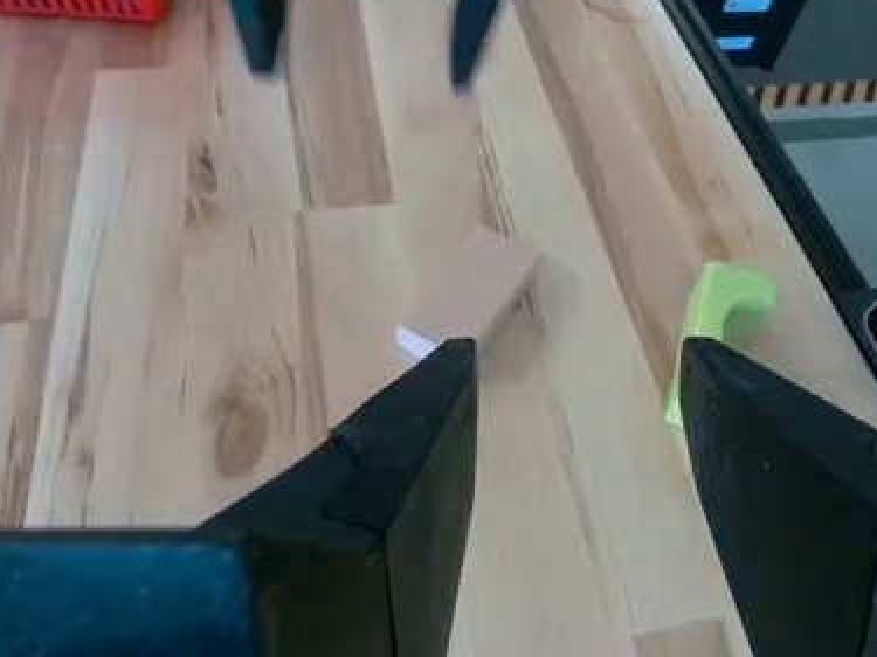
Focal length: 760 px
In which direction and by how much should the end effector translate sideways to align with the tan wood block at x=471, y=288? Answer: left: 0.03 m
After a 0.08 m push forward along its pointing axis, is the end effector still shy of the tan wood block at x=471, y=288? Answer: yes
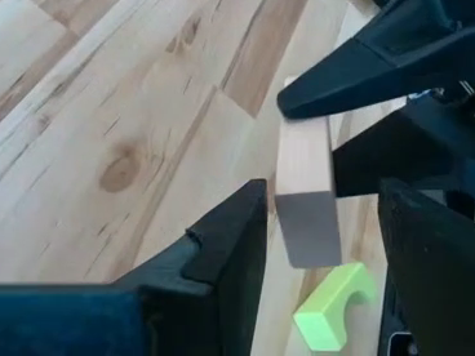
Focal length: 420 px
In which direction and by how much should the end effector translate sideways to align with the green arch block at x=334, y=305? Answer: right: 0.02 m
After a 0.25 m push forward along its pointing axis, is the end effector still shy of the green arch block at x=334, y=305? Answer: no
